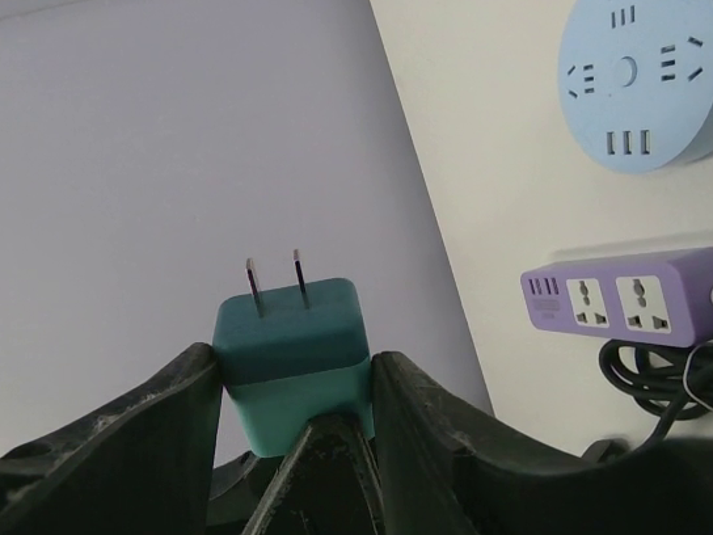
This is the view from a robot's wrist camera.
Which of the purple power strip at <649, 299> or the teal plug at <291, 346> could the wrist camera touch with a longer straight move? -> The purple power strip
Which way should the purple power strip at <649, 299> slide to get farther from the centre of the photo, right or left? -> Right
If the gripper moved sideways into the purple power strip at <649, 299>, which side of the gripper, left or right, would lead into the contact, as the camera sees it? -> Right
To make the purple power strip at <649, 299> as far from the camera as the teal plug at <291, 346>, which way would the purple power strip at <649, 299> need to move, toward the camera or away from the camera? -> Toward the camera
